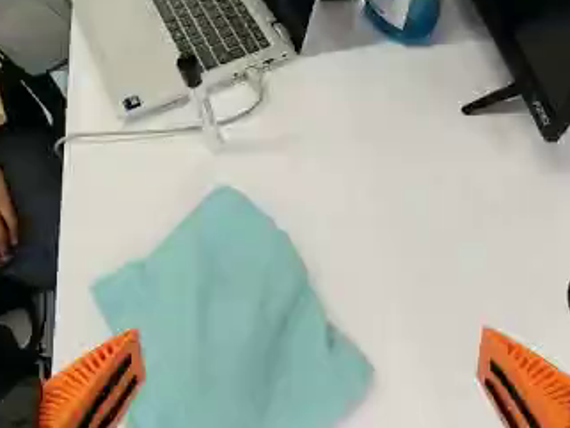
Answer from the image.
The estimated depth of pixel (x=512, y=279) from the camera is 379 mm.
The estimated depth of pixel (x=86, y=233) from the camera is 432 mm.
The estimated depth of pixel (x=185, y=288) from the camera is 384 mm.
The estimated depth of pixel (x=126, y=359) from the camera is 169 mm.
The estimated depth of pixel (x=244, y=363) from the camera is 347 mm.
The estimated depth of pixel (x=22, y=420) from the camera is 115 mm.
